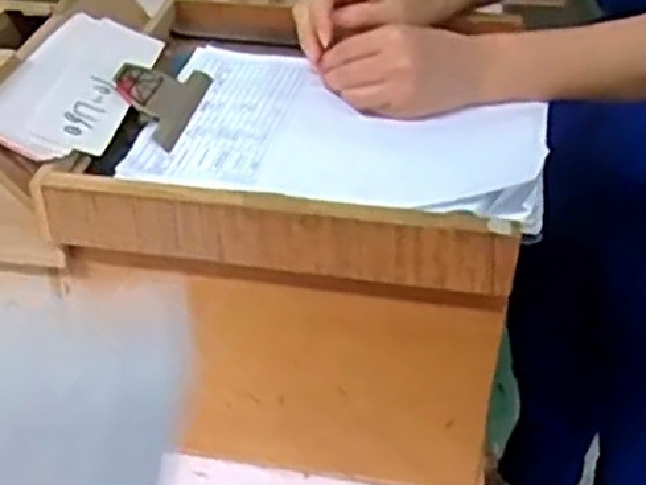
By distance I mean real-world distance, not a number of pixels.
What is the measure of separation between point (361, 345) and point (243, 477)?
0.18 meters

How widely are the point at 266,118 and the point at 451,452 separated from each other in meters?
0.30

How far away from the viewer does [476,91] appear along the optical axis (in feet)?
2.46

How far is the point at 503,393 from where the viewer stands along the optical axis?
6.345 feet

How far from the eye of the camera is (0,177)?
63.5cm

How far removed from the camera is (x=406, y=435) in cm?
73.6

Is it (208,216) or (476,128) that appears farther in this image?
(476,128)

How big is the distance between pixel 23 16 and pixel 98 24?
70 millimetres

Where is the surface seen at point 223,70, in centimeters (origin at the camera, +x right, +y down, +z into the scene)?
(-8.3, -14.5, 77.5)

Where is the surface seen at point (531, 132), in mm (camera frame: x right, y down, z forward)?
(152, -80, 685)

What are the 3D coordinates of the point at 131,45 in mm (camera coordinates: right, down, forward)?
(-157, -162, 752)

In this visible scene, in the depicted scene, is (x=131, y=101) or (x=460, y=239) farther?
(x=131, y=101)

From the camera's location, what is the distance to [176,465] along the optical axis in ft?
2.55

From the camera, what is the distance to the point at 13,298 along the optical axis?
725mm

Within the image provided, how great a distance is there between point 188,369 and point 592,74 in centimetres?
40.7

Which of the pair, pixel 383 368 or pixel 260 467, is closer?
pixel 383 368

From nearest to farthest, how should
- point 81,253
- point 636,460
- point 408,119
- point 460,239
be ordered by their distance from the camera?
point 460,239, point 81,253, point 408,119, point 636,460

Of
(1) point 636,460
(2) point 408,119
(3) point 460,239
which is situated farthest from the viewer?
(1) point 636,460

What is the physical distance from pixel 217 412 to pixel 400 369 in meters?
0.16

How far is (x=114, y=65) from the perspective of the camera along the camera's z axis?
73.1 cm

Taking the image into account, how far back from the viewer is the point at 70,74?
0.70 metres

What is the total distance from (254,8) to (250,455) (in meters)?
0.40

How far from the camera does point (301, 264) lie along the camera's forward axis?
0.62m
